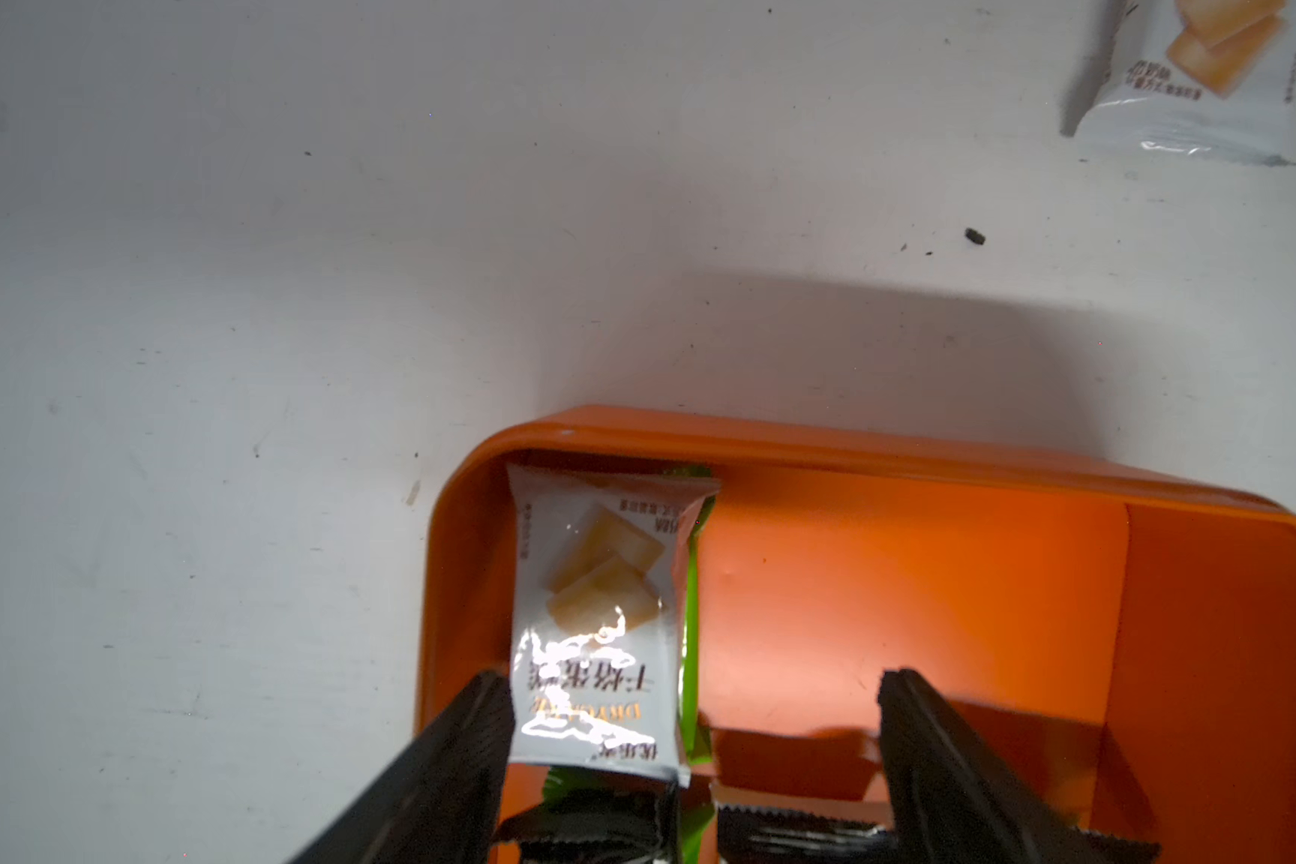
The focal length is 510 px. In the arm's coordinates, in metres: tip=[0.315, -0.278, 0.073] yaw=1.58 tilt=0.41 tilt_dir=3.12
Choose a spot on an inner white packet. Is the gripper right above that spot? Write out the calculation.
Inner white packet: at (594, 611)
Where the gripper would land: (696, 585)
Gap right in the picture: about -0.025 m
Gap up in the picture: about 0.002 m
Picture right, in the arm's axes = (cos(yaw), sin(yaw)) = (cos(1.58), sin(1.58)) = (-0.009, 1.000)
Picture up, in the arm's axes = (-sin(yaw), cos(yaw)) = (-1.000, -0.009)
Move = gap right * picture right + gap up * picture up = -0.025 * (-0.009, 1.000) + 0.002 * (-1.000, -0.009) = (-0.002, -0.025) m
New position = tip + move = (0.315, -0.278) + (-0.002, -0.025) = (0.313, -0.303) m
Distance to move = sqrt((-0.002)^2 + (-0.025)^2) = 0.025 m
Lined up (within 0.02 m)? 0.025 >= 0.02, so no
